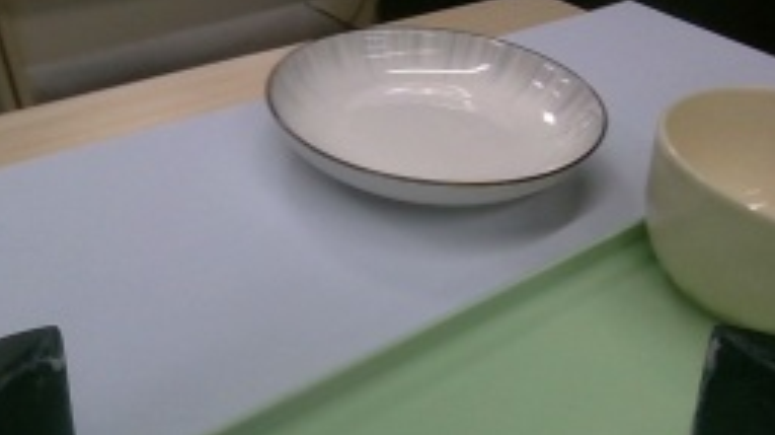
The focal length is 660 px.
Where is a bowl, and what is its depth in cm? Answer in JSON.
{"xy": [436, 117], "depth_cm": 38.7}
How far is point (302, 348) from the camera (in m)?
0.26
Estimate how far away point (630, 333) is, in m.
0.27
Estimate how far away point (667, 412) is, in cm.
23.9
